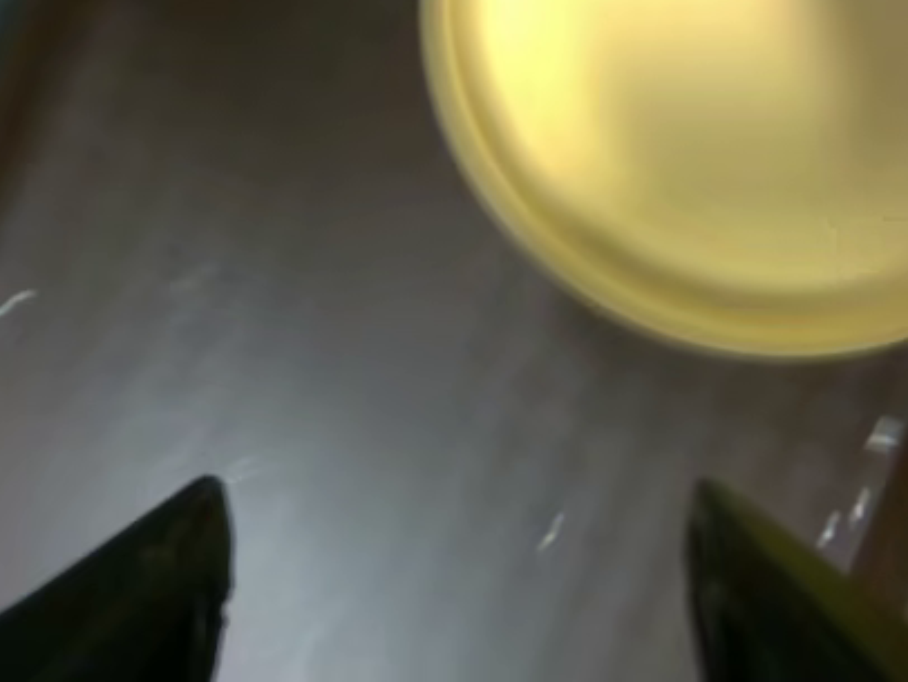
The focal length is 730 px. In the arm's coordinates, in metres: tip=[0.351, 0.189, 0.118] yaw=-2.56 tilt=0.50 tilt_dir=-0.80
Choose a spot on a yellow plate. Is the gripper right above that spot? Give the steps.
Yellow plate: at (797, 81)
Where the gripper would land: (493, 421)
Error right in the image ≈ 0.086 m
Error up in the image ≈ 0.099 m
Image right, in the arm's axes = (cos(yaw), sin(yaw)) = (cos(-2.56), sin(-2.56)) = (-0.836, -0.549)
Image up, in the arm's axes = (-sin(yaw), cos(yaw)) = (0.549, -0.836)
Move = error right × image right + error up × image up = 0.086 × (-0.836, -0.549) + 0.099 × (0.549, -0.836) = (-0.018, -0.130) m
Goal = tip + move = (0.351, 0.189) + (-0.018, -0.130) = (0.333, 0.059) m
Distance to move = √((-0.018)² + (-0.130)²) = 0.131 m
Lined up (within 0.02 m)? 0.131 ≥ 0.02, so no
